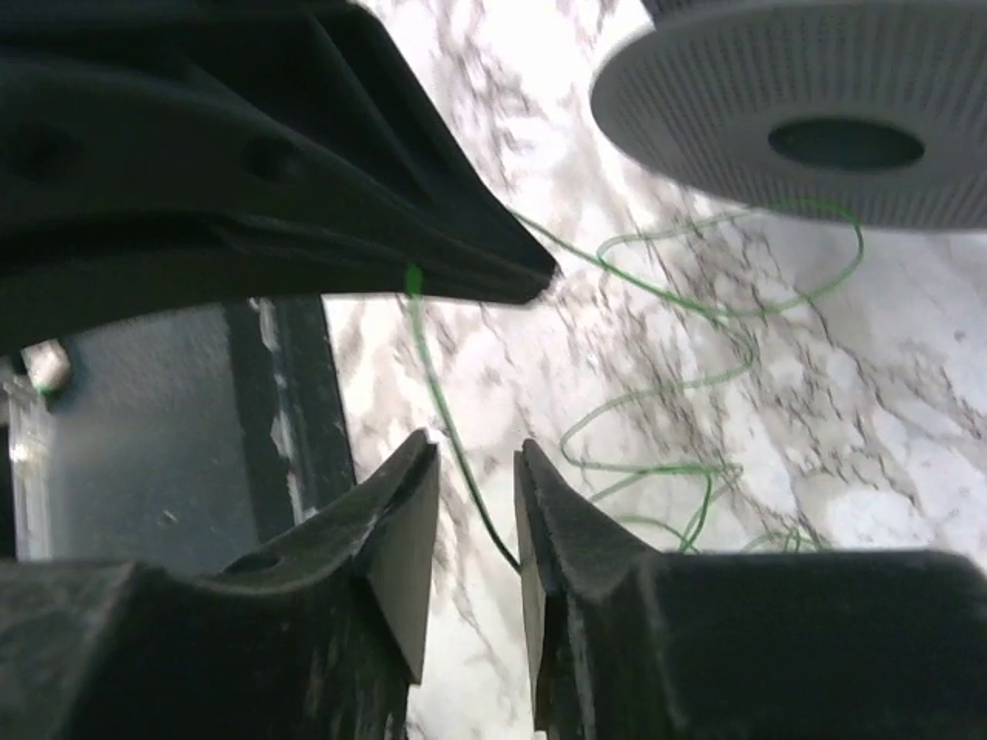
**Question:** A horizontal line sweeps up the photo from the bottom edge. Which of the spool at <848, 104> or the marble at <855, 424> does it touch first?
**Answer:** the marble

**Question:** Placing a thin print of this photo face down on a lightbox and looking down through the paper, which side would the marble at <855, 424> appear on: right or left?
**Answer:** left

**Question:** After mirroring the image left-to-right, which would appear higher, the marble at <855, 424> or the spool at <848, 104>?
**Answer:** the spool

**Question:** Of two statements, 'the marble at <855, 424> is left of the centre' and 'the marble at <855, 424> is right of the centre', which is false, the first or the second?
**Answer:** the first

